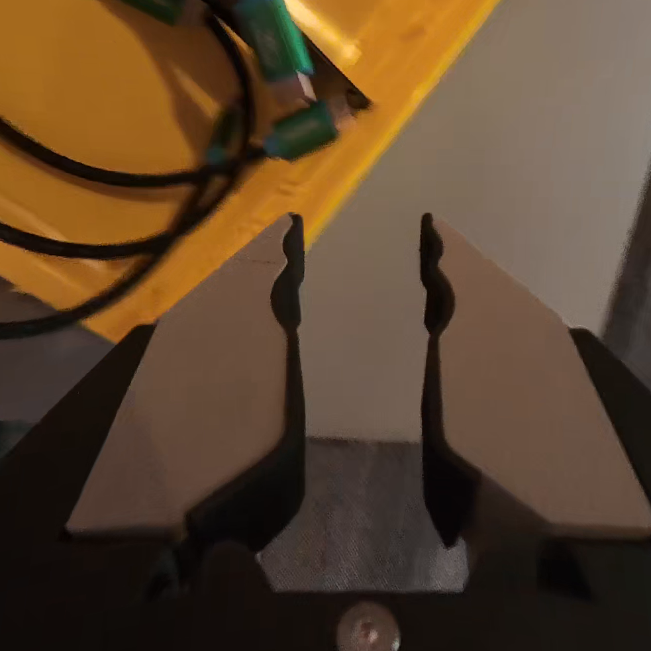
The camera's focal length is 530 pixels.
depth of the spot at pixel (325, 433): 35 centimeters
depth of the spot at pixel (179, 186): 27 centimeters
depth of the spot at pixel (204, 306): 10 centimeters
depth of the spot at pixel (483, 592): 6 centimeters
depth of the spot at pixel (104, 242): 27 centimeters
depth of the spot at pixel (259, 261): 11 centimeters
